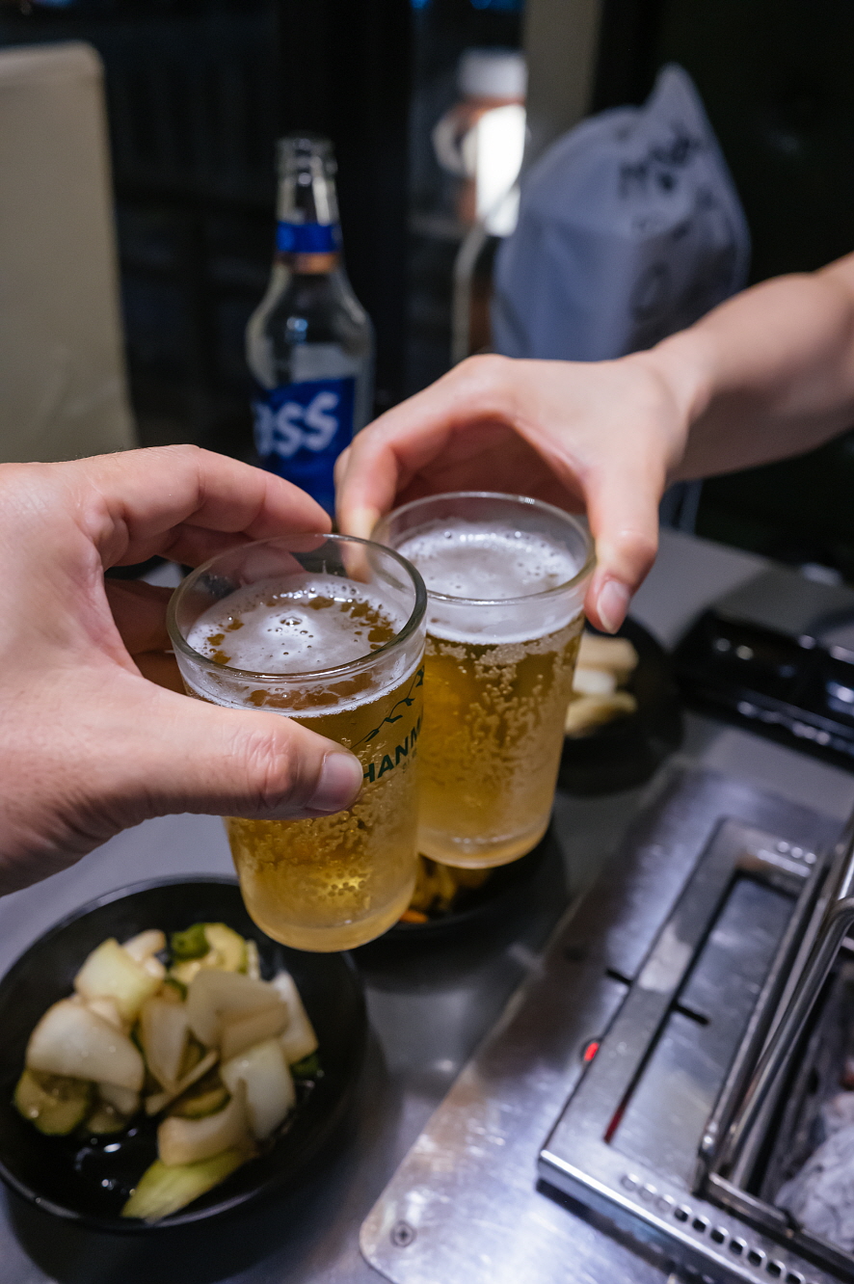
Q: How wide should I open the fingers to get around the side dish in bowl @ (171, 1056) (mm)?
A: 107 mm
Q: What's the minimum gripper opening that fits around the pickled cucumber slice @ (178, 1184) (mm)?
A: 17 mm
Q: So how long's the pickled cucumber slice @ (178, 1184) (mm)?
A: 45 mm
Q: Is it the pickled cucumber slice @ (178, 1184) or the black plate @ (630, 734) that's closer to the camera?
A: the pickled cucumber slice
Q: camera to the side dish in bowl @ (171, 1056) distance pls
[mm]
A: 434 mm
